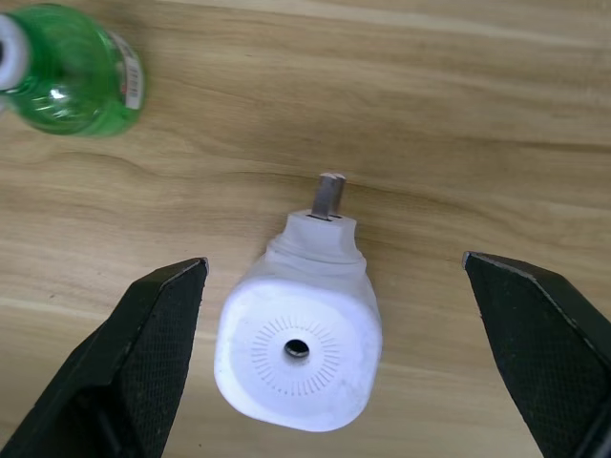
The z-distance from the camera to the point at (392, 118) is 0.147 m.
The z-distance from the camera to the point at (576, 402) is 0.062 m.
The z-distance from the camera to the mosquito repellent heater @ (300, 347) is 0.119 m.
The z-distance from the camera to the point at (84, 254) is 0.170 m.
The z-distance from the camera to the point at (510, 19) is 0.136 m.
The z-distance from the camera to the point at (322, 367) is 0.114 m.
